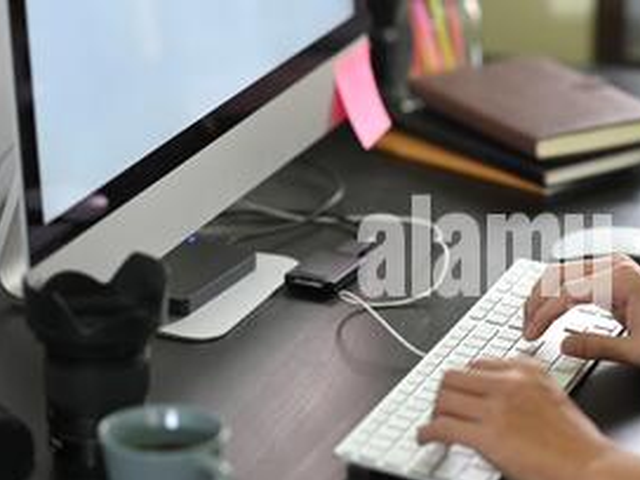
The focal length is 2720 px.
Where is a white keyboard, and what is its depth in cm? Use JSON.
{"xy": [457, 351], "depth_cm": 215.7}
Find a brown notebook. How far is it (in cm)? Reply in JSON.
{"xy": [542, 109], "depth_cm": 260.4}
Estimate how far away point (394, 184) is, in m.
2.54
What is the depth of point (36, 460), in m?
1.99
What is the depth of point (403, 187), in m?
2.54
